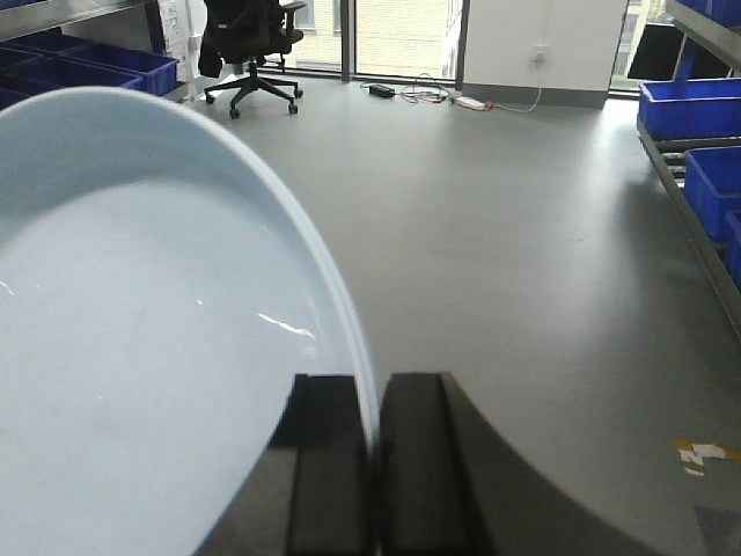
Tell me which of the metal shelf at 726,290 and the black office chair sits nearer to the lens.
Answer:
metal shelf
